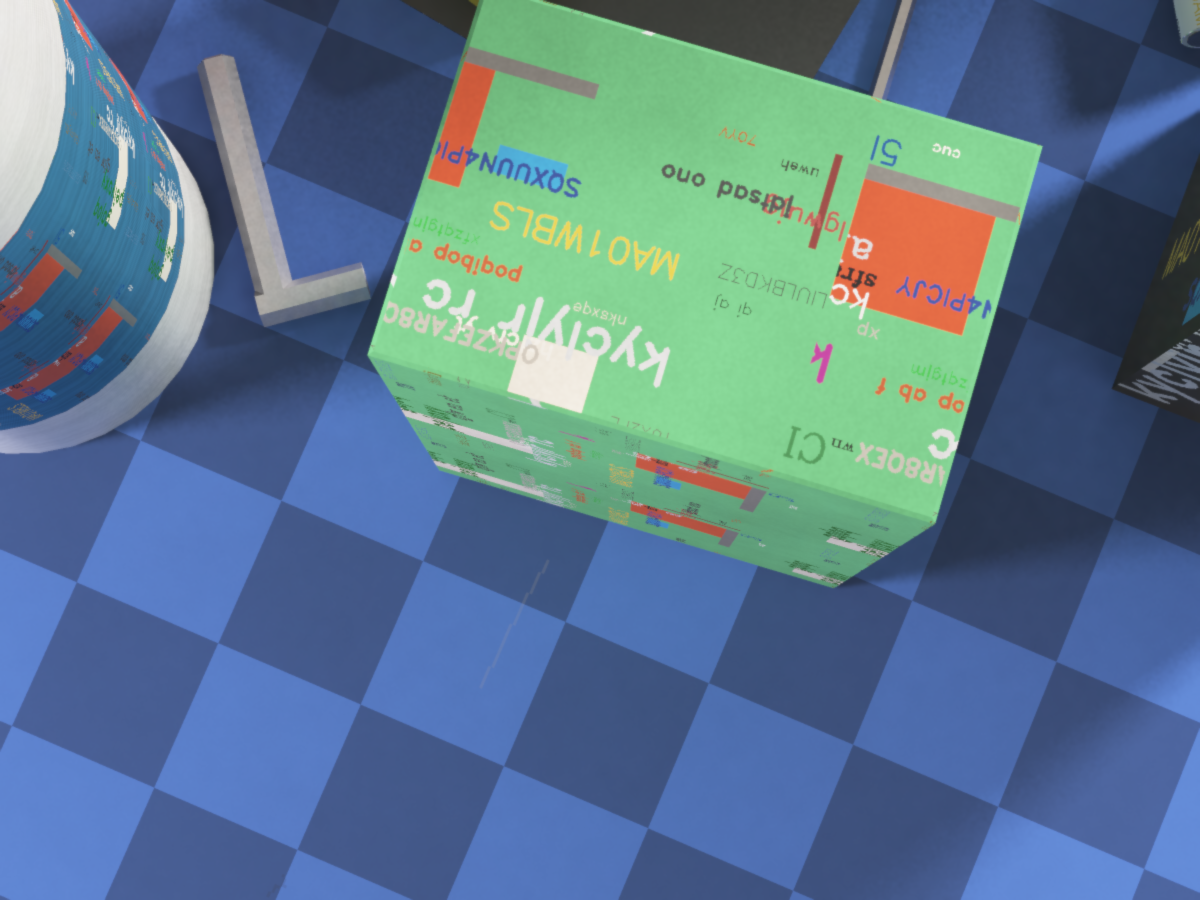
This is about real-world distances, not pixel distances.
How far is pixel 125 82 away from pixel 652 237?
5.92 inches

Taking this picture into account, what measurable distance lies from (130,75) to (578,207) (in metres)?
0.212

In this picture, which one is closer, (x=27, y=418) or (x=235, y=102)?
(x=27, y=418)

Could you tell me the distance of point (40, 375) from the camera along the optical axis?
47.6cm

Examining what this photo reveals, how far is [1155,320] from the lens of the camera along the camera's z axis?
20.81 inches

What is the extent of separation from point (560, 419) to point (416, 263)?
0.113 feet

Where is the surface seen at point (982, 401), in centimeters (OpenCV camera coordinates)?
(8.8, -1.1, 55.4)

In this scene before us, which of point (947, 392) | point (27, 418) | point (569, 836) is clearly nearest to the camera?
point (947, 392)

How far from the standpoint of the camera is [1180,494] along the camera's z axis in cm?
55.1

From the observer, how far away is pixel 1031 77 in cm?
56.3

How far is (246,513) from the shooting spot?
55.1cm

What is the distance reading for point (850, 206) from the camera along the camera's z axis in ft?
1.265

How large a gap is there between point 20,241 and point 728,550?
0.618ft

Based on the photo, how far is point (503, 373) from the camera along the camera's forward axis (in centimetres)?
38.3

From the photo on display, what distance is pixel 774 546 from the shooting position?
0.493 m

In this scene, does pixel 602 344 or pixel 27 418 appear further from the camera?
pixel 27 418

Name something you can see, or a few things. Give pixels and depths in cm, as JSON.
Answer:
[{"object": "box", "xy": [697, 291], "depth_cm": 38.4}]

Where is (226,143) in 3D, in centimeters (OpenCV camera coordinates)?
(-8.6, -7.0, 55.3)
